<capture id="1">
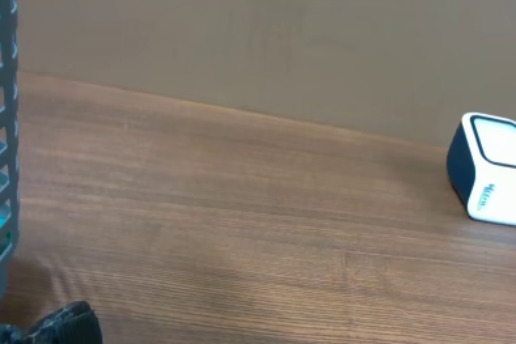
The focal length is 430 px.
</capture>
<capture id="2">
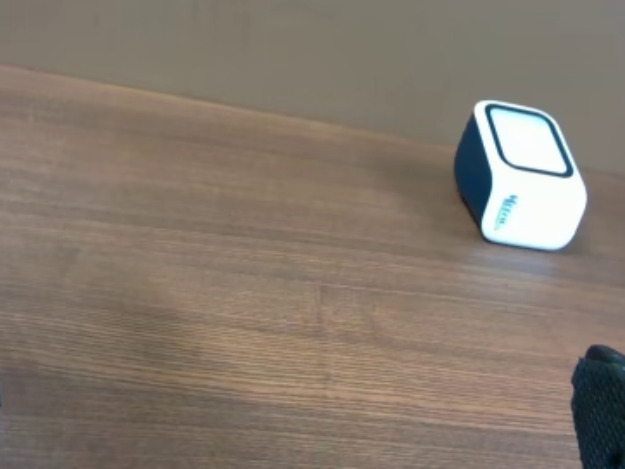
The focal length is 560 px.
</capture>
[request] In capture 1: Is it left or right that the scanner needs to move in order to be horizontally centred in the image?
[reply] left
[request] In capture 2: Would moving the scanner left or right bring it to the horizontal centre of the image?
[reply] left
